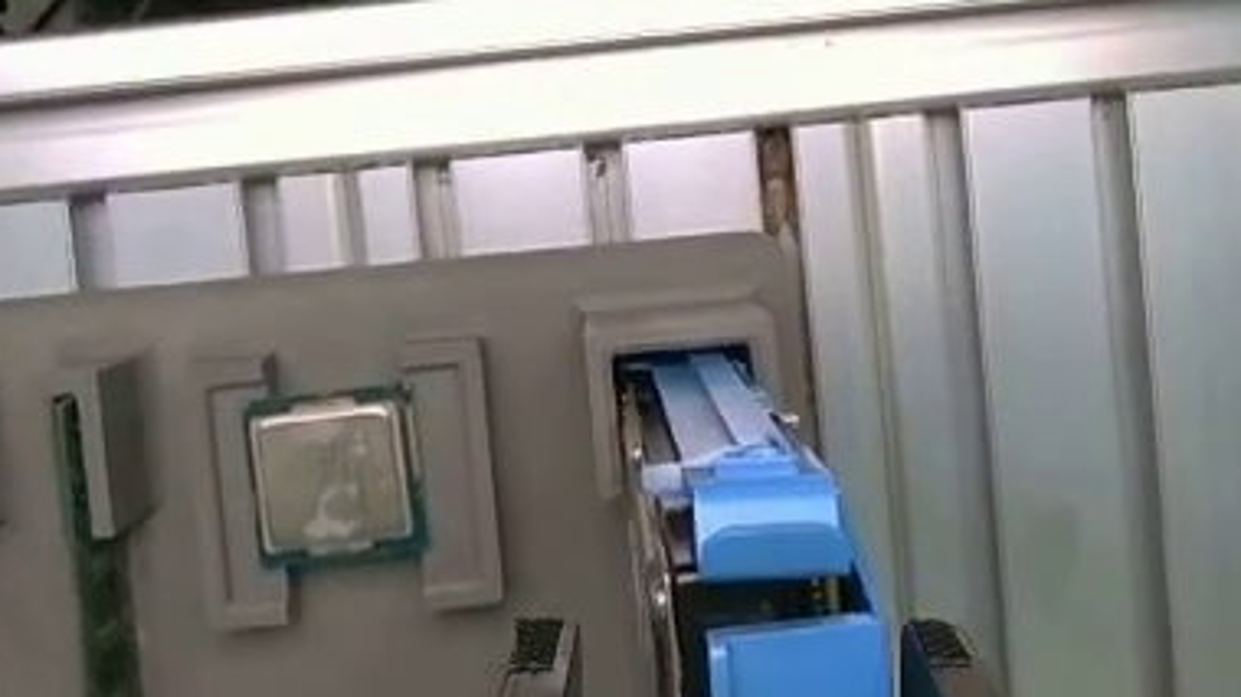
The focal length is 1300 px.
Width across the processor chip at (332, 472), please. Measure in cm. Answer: To fit around the processor chip at (332, 472), the fingers should spread 3.5 cm.
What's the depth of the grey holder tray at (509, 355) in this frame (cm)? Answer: In this image, the depth of the grey holder tray at (509, 355) is roughly 28.9 cm.
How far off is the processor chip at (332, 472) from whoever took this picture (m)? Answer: The processor chip at (332, 472) has a depth from the camera of 0.278 m.
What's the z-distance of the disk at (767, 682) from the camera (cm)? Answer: The estimated depth of the disk at (767, 682) from the camera is 14.3 cm.
